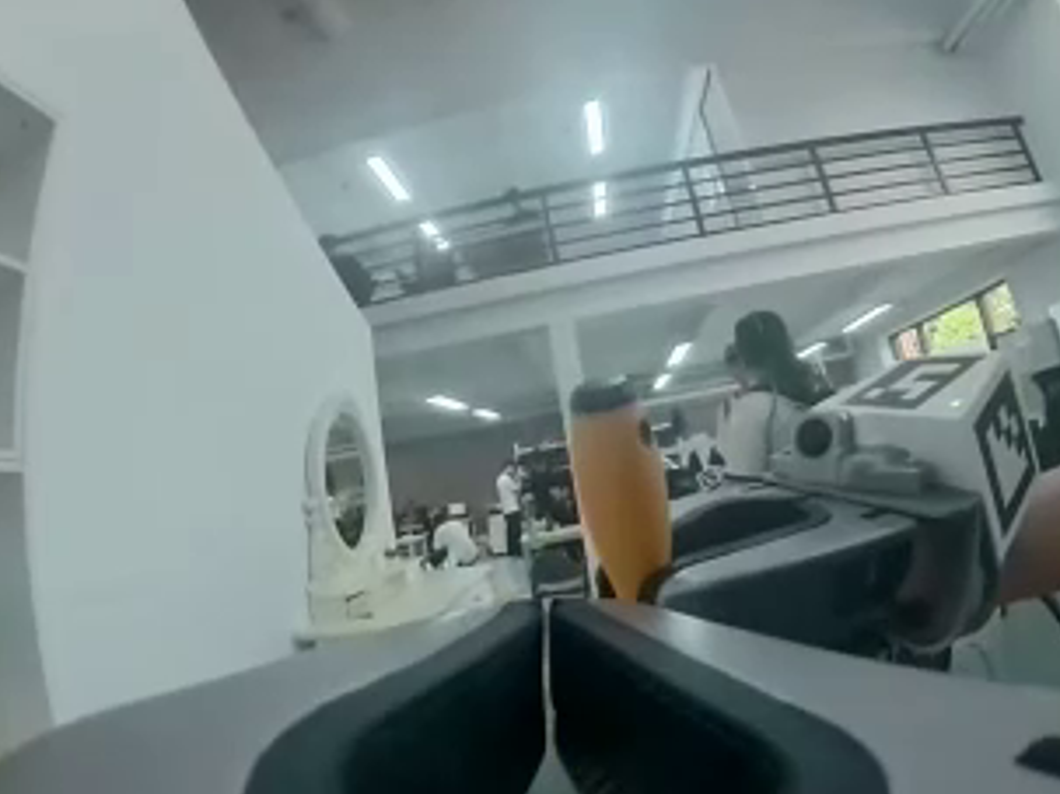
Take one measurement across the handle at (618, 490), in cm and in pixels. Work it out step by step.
Physical span: about 2.7 cm
Endpoints: (575, 497), (665, 483)
Span in pixels = sqrt((665 - 575)^2 + (497 - 483)^2) = 91 px
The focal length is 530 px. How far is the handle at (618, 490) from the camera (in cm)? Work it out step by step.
Depth = focal length * physical span / span in pixels = 530 * 2.7 / 91 = 15.7 cm
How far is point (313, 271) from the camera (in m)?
2.22
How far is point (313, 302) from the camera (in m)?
2.18
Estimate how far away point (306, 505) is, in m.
1.80
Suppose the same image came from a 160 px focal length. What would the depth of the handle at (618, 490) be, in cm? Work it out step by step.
Depth = focal length * physical span / span in pixels = 160 * 2.7 / 91 = 4.7 cm
